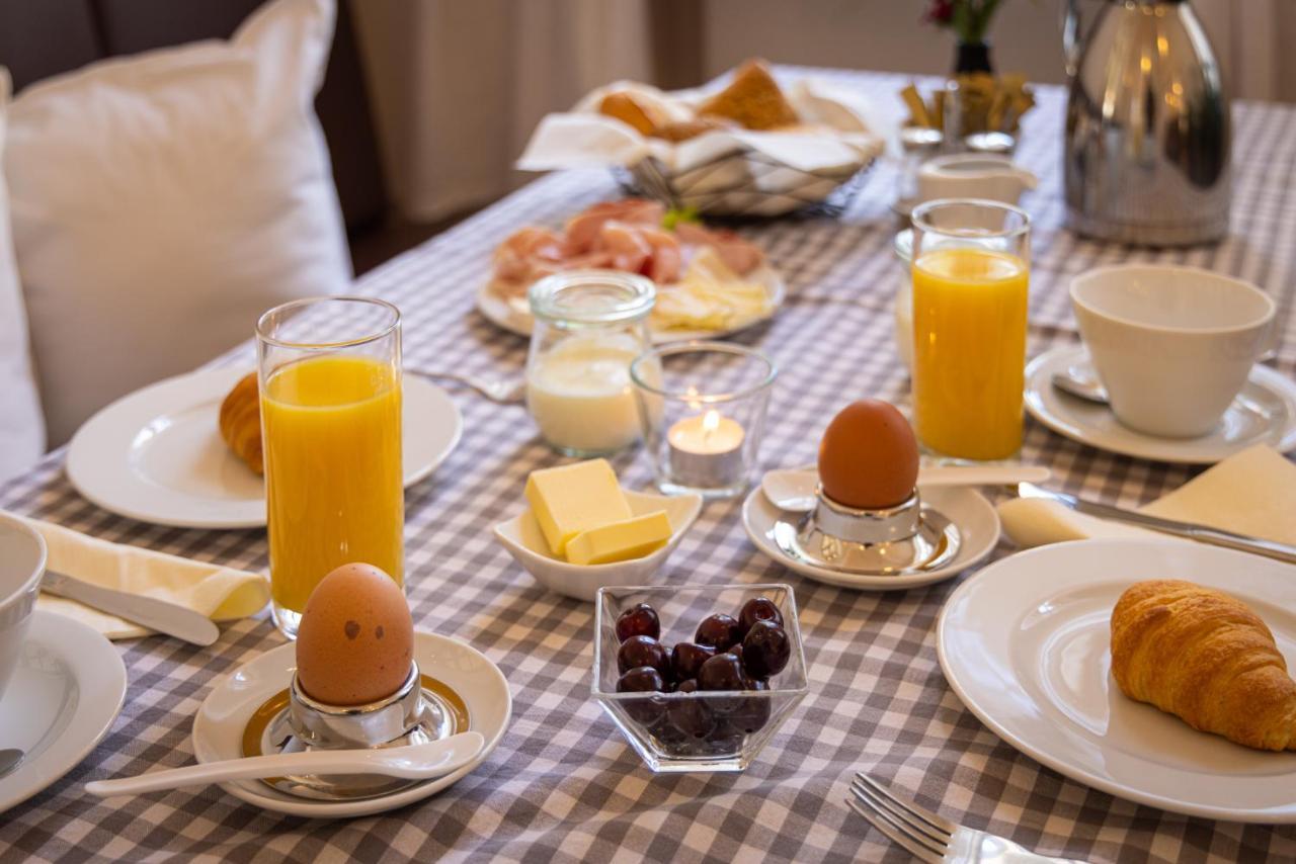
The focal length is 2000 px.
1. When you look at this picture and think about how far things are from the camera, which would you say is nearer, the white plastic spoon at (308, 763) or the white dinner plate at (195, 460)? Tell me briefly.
The closer one is the white plastic spoon.
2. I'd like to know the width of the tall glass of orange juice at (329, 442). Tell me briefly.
Looks like 2.3in.
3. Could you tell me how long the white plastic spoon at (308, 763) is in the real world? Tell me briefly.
Probably 5.8in.
